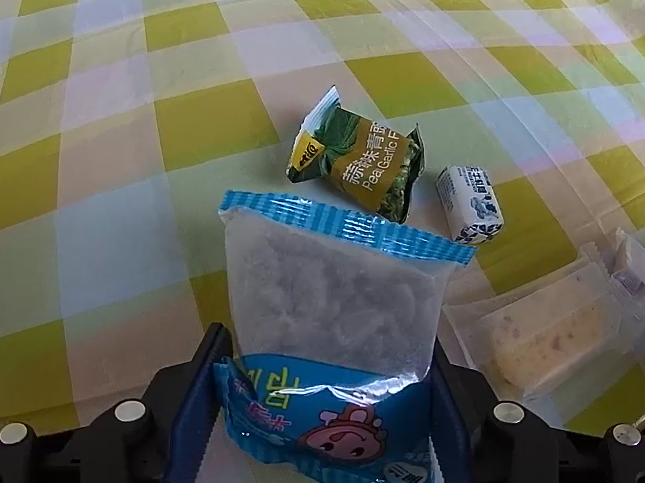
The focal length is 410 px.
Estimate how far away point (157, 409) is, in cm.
7.6
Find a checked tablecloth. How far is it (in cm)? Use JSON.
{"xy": [119, 53], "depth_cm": 23.2}
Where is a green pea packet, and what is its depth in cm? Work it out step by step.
Location: (361, 171)
Edge pixels: (299, 128), (417, 176)
Size in the image = √((417 - 299)² + (176 - 128)²) = 127 px
True size ≈ 5.5 cm
Depth = focal length × true size / size in the image = 410 × 5.5 / 127 = 17.8 cm
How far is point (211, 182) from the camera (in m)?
0.179
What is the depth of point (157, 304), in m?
0.147
